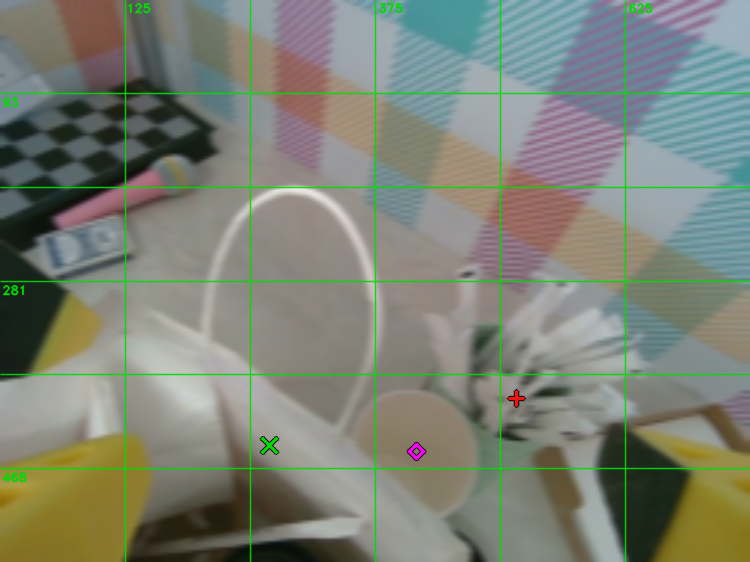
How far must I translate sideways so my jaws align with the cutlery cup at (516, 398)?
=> Around 92 millimetres to the right.
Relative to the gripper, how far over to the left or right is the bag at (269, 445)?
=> For the bag at (269, 445): 61 millimetres to the left.
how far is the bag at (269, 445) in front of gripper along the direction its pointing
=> 135 millimetres or so.
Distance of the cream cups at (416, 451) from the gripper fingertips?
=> Distance is 265 millimetres.
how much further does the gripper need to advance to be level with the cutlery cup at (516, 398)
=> Still 165 millimetres.
